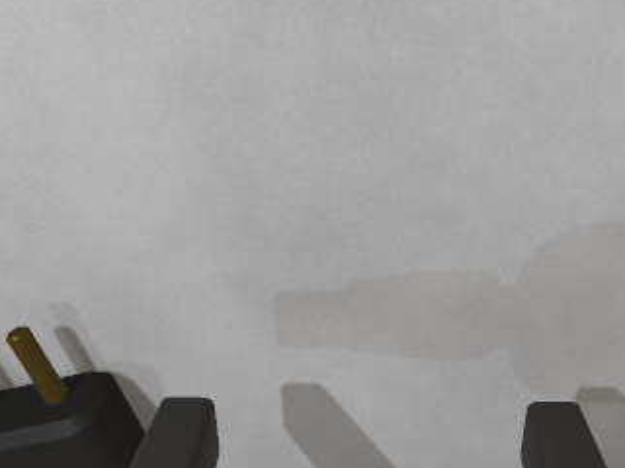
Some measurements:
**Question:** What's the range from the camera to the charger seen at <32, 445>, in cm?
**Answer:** about 14.3 cm

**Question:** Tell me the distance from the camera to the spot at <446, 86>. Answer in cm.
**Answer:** about 11.7 cm

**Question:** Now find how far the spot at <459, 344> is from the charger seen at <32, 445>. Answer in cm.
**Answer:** about 8.5 cm

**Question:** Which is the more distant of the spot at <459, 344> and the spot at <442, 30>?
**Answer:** the spot at <459, 344>

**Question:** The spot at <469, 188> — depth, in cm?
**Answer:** about 12.6 cm

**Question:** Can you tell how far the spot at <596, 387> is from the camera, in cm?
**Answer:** about 14.7 cm

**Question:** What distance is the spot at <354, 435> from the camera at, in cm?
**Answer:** about 16.0 cm

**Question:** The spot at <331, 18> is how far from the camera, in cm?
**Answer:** about 11.3 cm

